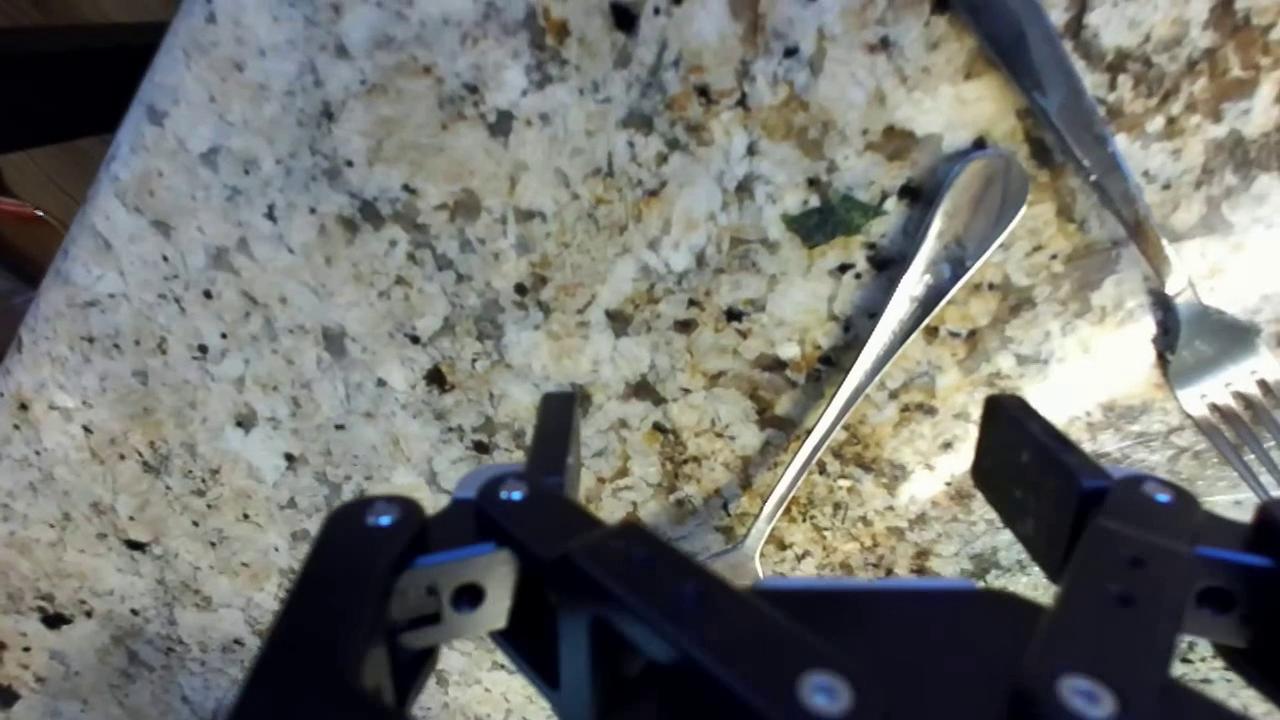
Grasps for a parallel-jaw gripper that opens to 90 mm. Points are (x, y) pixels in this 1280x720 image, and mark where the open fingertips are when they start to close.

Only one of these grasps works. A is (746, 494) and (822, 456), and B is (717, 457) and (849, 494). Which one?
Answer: B

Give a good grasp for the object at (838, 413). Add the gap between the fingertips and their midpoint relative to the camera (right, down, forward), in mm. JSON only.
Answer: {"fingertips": [[743, 458], [823, 493]], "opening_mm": 29, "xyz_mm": [45, 37, 237]}

